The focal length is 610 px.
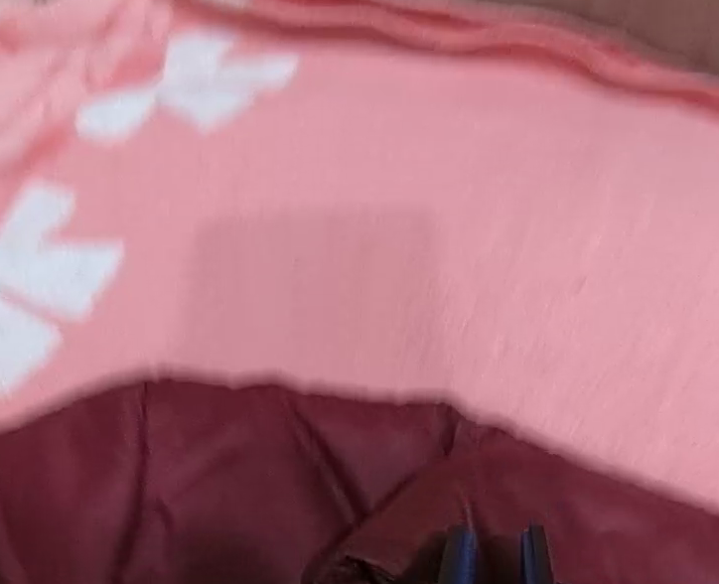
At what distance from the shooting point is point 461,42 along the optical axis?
289 millimetres

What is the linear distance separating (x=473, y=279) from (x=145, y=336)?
117mm

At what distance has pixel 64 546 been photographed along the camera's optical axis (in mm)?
136

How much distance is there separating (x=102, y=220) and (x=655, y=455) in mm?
231

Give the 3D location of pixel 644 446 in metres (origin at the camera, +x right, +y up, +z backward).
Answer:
(0.082, -0.044, -0.160)

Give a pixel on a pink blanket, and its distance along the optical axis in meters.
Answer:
(499, 217), 0.224 meters

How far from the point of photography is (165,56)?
12.58 inches

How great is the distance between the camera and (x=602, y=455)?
0.160 meters

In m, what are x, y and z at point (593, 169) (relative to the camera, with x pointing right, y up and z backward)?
(0.094, 0.053, -0.236)

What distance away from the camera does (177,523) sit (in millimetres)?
139

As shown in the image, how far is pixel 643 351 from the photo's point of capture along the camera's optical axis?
0.179 m

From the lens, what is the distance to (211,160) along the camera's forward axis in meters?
0.261

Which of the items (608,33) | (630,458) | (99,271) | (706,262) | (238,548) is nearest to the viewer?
(238,548)

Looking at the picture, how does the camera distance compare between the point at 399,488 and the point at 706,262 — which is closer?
the point at 399,488

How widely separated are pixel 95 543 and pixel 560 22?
29.3 cm

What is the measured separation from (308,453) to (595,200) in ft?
0.491

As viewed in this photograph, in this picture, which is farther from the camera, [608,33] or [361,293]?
[608,33]

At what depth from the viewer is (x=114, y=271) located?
230mm
